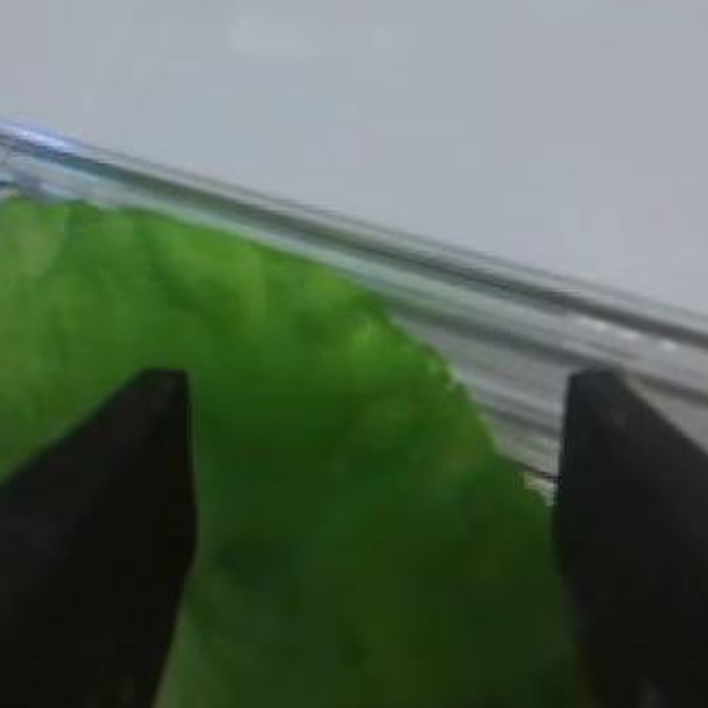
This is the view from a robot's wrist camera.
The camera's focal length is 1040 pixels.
Input: How far is the bright green ruffled lettuce leaf at pixel (x=376, y=621) from me, looking through this camera? I need it in centimeters.
Output: 13
